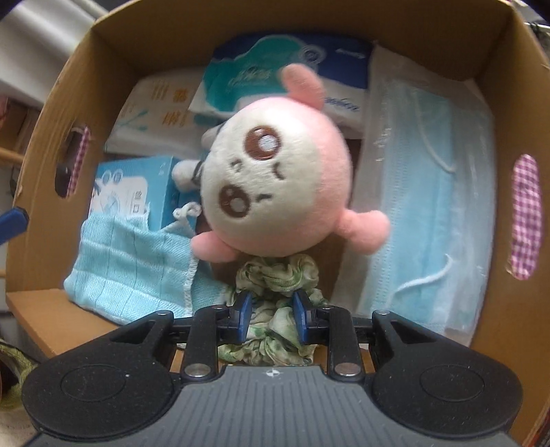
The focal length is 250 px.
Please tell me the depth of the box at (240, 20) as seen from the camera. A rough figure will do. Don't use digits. fifteen centimetres
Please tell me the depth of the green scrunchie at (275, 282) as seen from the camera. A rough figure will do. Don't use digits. thirteen centimetres
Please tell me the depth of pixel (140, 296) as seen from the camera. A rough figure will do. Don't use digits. eighteen centimetres
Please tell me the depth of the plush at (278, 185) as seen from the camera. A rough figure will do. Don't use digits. twelve centimetres
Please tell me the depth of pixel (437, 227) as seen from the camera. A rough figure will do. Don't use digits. fourteen centimetres
